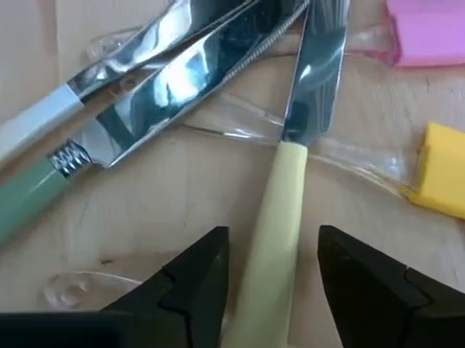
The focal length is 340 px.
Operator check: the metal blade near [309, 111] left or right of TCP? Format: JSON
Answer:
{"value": "right"}
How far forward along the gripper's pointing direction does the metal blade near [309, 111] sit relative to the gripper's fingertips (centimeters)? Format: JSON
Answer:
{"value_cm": 2.5}
